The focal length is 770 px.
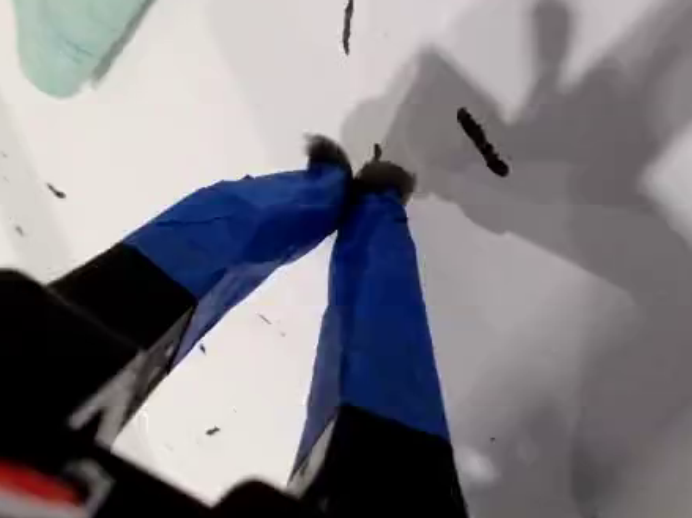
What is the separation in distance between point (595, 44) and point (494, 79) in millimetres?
22

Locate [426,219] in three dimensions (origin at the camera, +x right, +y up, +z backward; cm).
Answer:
(1.9, 0.9, -17.7)

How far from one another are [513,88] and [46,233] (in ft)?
0.59

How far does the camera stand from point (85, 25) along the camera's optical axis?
0.22 meters

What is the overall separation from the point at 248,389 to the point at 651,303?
0.11 metres

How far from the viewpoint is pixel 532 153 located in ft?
0.52

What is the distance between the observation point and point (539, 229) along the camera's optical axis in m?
0.16

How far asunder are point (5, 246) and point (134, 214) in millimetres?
81

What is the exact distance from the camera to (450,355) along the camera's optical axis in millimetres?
181

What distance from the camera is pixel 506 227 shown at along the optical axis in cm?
16.6

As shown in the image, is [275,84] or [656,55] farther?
[275,84]

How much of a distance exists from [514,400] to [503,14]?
83 mm

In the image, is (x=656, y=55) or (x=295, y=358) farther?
(x=295, y=358)

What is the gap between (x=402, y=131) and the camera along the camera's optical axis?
0.18 meters

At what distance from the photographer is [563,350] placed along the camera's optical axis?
0.16 metres

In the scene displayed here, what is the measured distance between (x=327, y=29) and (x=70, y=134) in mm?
109

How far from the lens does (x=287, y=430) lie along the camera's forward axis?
0.21 meters

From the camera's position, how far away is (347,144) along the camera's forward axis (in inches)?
7.29

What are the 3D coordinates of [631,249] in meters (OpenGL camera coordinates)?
(0.055, 0.002, -0.151)

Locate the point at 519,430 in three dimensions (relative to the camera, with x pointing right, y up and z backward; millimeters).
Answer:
(39, -39, -174)
